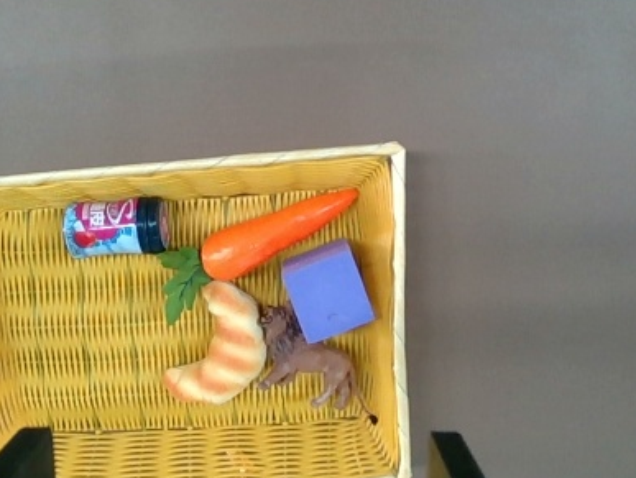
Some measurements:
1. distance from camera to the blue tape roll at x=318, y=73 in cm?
Not in frame.
2. Based on this photo, what's the distance between the yellow basket at x=23, y=312 and the surface at x=170, y=355 in cm?
13.9cm.
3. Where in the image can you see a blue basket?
Not in this picture.
4. Tell me the distance from the viewpoint to the surface at x=331, y=133. In cm, please.
54.7cm.
5. For this image, determine the depth of the surface at x=212, y=156. In cm, please.
54.9cm.
